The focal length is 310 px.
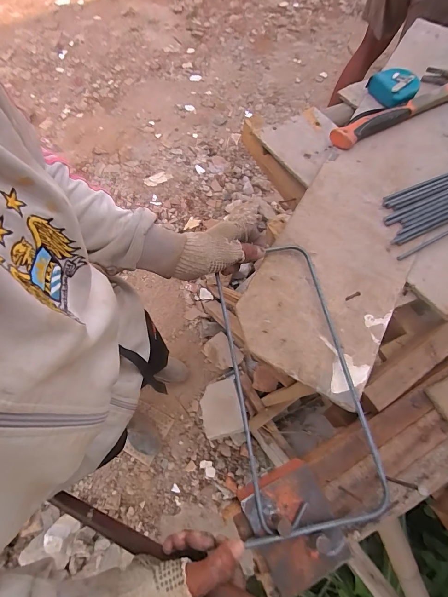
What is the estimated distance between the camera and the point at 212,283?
142.4 cm

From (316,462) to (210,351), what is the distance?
972mm

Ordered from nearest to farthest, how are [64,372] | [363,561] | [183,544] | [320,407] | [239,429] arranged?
[64,372]
[183,544]
[363,561]
[239,429]
[320,407]

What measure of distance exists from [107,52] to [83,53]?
16.8 cm

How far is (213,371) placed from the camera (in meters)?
1.35

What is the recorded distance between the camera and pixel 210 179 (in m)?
1.74

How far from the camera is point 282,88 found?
79.31 inches

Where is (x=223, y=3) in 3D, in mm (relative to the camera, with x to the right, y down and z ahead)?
(-4, -2048, 2090)

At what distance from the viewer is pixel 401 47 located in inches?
28.99

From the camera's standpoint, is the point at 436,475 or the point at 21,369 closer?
the point at 21,369

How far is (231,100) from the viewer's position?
75.68 inches

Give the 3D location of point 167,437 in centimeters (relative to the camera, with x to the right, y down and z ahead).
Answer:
(-23.0, 56.6, 125.5)

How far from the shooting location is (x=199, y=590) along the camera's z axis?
28.5 cm

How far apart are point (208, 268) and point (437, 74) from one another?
0.67 metres

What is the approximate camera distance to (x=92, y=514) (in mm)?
406

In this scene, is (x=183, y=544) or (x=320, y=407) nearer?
(x=183, y=544)

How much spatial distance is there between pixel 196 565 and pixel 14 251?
328 millimetres

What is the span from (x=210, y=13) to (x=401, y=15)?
1.40 m

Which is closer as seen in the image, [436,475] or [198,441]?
[436,475]

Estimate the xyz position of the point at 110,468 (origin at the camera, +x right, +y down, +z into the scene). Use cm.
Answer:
(-45.0, 67.2, 121.5)

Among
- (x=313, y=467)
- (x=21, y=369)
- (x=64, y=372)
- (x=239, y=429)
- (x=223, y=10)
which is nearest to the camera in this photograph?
(x=21, y=369)

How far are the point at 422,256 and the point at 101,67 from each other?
2.39m

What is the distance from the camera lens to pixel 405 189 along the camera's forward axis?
0.53 metres
